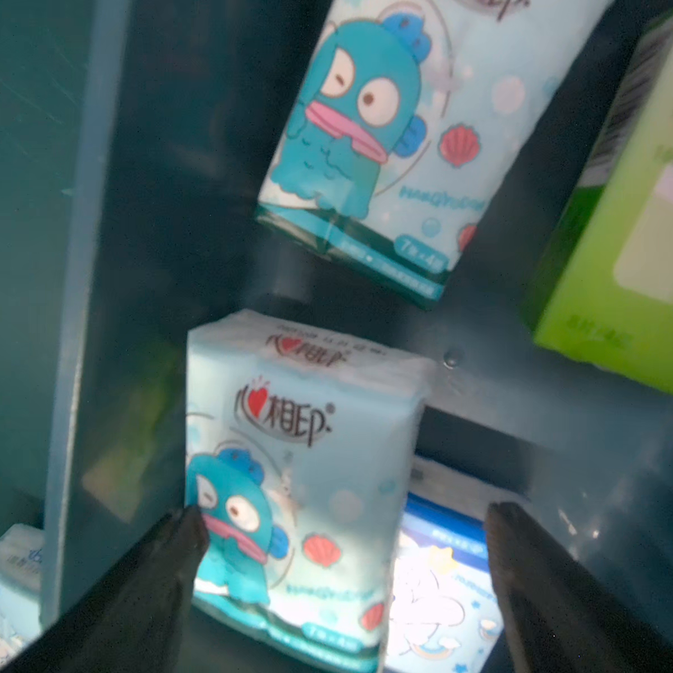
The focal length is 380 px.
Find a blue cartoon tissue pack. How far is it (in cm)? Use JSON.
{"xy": [303, 401], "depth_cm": 7.8}
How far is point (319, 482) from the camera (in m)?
0.082
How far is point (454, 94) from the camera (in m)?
0.082
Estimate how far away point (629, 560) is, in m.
0.123
